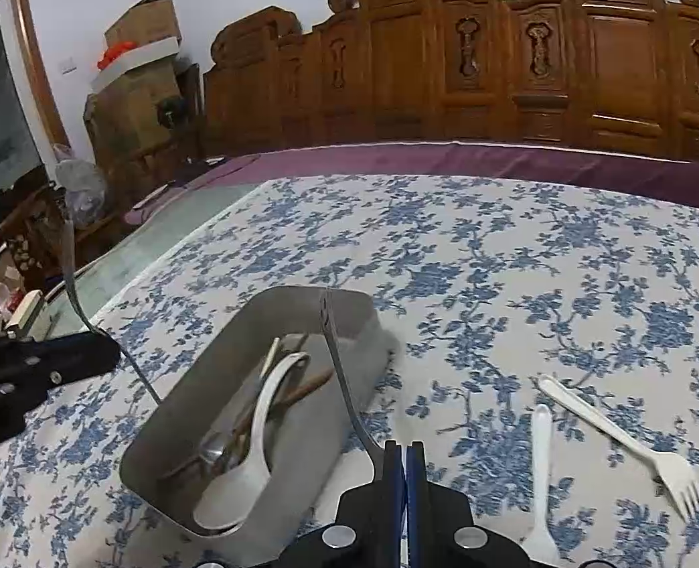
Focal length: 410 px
Relative to the camera, the surface at (663, 289) sits at a depth of 30.9 centimetres.
Measured in 3D, the distance from the surface at (509, 209) to the surface at (365, 167) is 70.6 centimetres.
Between the surface at (503, 27) and the surface at (509, 209), the object deeper in the scene is the surface at (503, 27).
